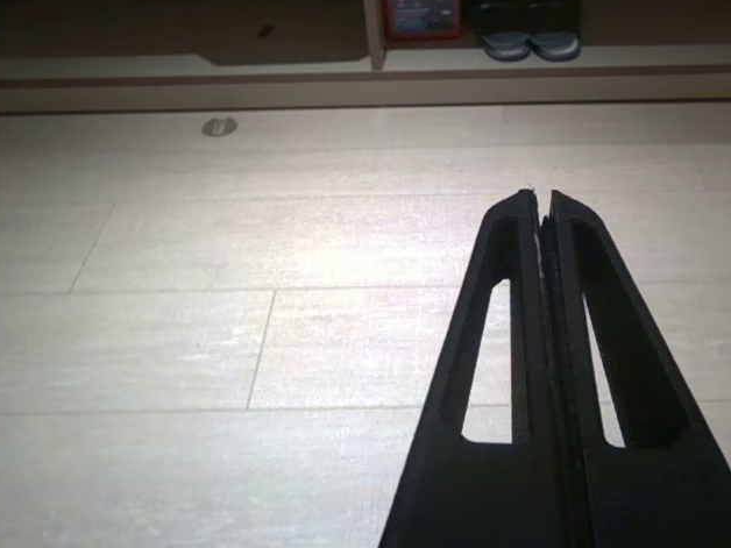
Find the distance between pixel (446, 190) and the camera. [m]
1.185 m
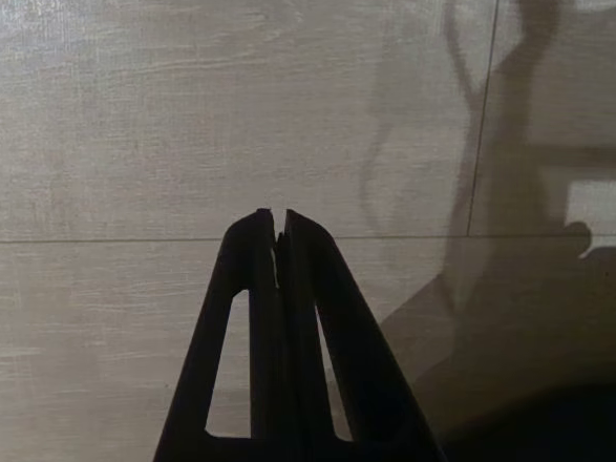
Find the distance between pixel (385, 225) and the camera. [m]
0.462 m
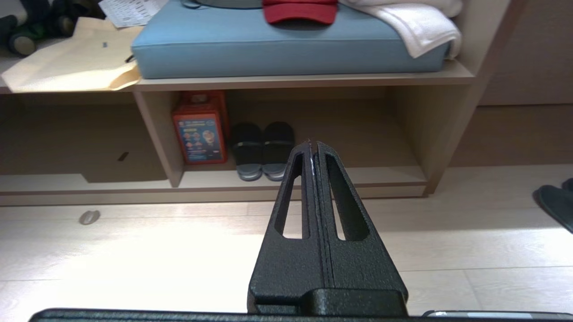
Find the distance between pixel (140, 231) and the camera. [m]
0.872 m
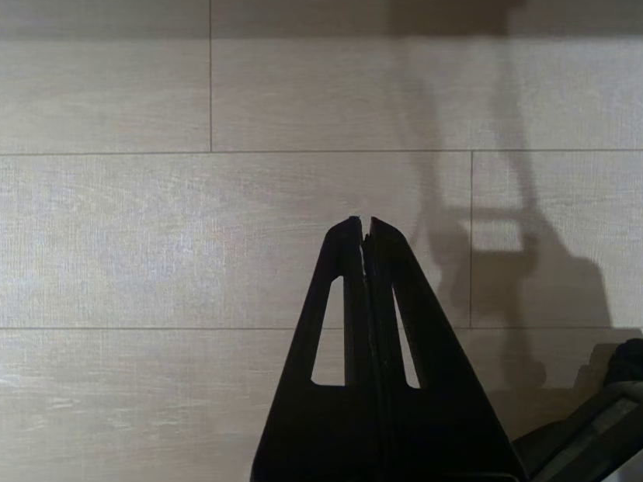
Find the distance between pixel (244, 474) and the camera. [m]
0.564 m
